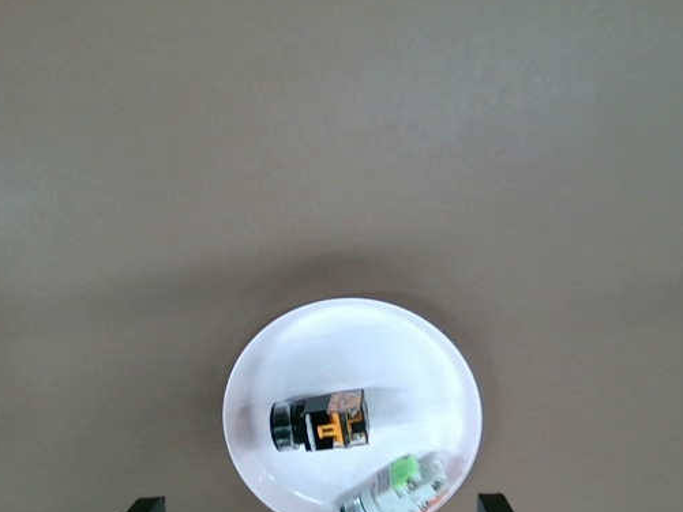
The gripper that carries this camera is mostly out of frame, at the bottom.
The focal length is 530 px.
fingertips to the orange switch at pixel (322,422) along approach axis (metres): 0.20
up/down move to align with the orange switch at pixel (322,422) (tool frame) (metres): down by 0.04
